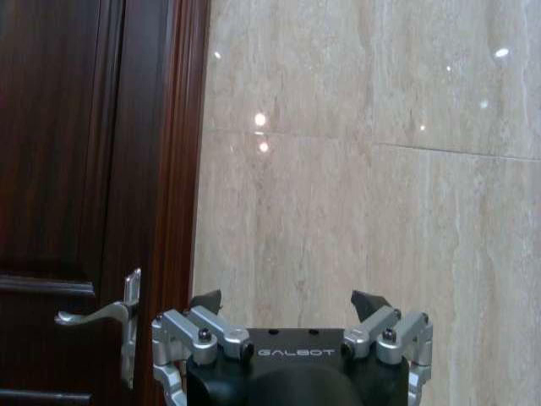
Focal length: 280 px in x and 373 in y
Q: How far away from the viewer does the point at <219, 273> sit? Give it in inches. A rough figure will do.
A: 15 in
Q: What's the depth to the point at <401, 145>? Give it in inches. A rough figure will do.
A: 16 in
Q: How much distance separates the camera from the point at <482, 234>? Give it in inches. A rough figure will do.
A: 15 in
